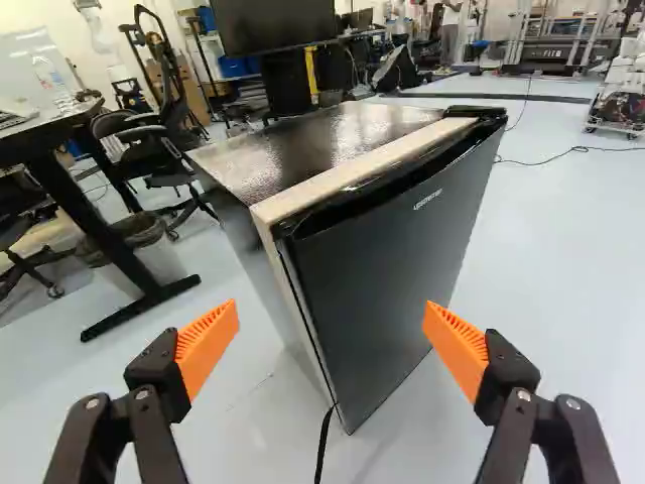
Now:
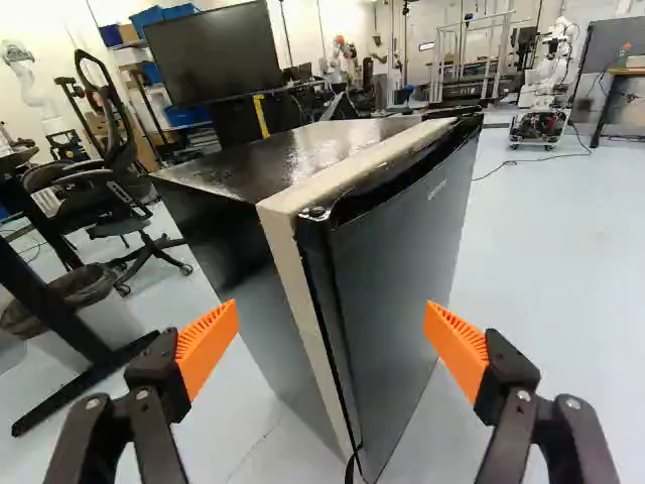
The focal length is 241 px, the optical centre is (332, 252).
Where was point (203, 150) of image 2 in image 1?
[250, 105]
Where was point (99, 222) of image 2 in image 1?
[154, 173]
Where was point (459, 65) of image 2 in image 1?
[548, 19]
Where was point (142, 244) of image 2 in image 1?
[190, 196]
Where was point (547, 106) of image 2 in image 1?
[640, 86]
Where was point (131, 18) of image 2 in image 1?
out of view
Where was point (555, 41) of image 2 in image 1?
out of view
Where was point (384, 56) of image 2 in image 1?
[458, 4]
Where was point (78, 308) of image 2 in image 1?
[135, 247]
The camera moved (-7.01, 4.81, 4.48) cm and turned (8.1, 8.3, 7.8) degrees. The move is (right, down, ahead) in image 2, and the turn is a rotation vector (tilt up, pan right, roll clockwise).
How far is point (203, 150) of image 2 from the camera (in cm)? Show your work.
Match in image 1: (250, 105)
Lens distortion: small
Without the rotation = (250, 105) rotated by (-8.1, -8.3, -7.8) degrees = (199, 155)
Disparity in y = 155 - 150 = 5 px, too small to triangulate
Estimated depth: about 420.7 cm
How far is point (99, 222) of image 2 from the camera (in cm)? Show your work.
Match in image 1: (154, 173)
Lens distortion: small
Without the rotation = (154, 173) rotated by (-8.1, -8.3, -7.8) degrees = (92, 231)
Disparity in y = 231 - 222 = 9 px, too small to triangulate
Estimated depth: about 126.2 cm
